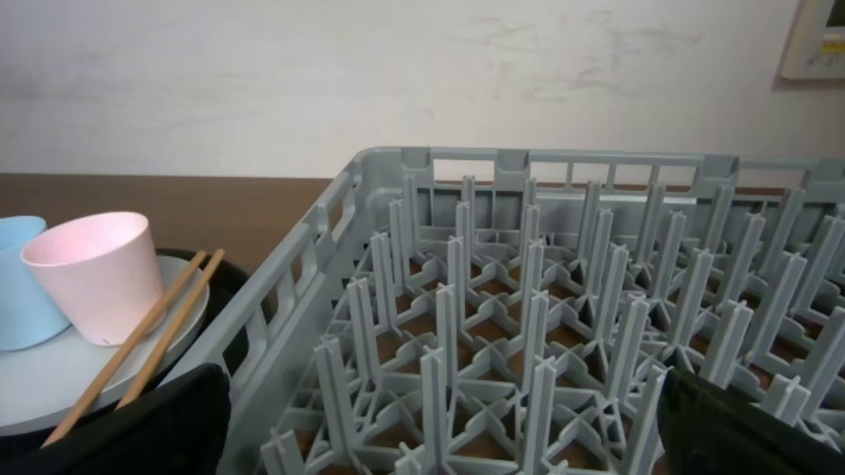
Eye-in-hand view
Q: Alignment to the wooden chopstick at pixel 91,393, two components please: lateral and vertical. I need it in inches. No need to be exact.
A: left 9in and down 6in
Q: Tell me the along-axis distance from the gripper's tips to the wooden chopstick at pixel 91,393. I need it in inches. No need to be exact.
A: 5in
